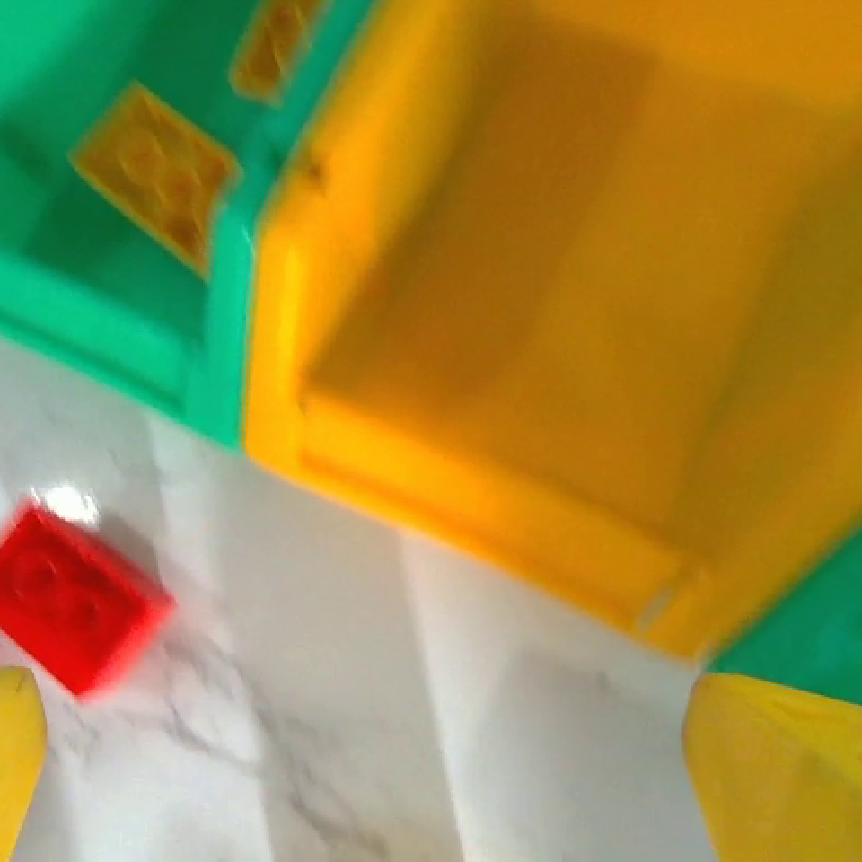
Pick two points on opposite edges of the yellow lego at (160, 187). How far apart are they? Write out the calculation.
True size ≈ 3.2 cm
Edge pixels: (135, 220), (203, 134)
Size in the image = sqrt((203 - 135)^2 + (220 - 134)^2) = 110 px
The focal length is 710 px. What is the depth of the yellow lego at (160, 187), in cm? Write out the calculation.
Depth = focal length * true size / size in the image = 710 * 3.2 / 110 = 20.7 cm
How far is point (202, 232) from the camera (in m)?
0.20
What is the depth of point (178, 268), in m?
0.22
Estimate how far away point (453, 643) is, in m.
0.20
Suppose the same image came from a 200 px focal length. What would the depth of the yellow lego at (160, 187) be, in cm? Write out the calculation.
Depth = focal length * true size / size in the image = 200 * 3.2 / 110 = 5.8 cm
